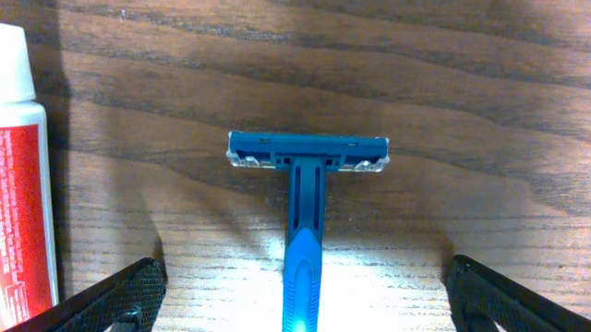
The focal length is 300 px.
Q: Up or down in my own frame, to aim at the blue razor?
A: up
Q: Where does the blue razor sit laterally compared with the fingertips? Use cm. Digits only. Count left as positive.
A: -0.4
